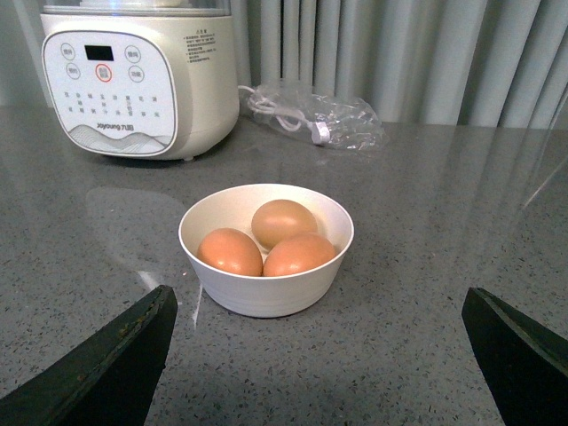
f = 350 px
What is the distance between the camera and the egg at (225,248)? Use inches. 9 inches
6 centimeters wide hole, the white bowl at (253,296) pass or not no
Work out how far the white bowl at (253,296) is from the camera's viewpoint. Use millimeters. 208 millimeters
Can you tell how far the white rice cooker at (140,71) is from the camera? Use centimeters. 36 centimeters
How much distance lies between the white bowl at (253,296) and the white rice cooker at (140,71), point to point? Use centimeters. 28 centimeters
